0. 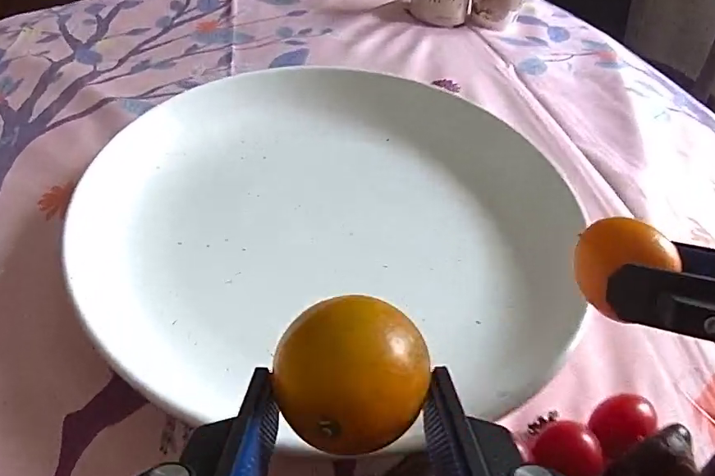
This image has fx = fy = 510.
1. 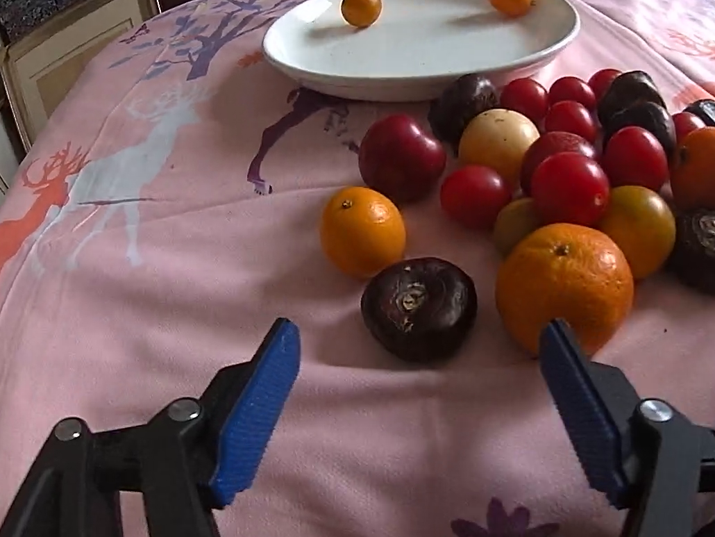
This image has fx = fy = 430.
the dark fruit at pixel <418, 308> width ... 4 cm.
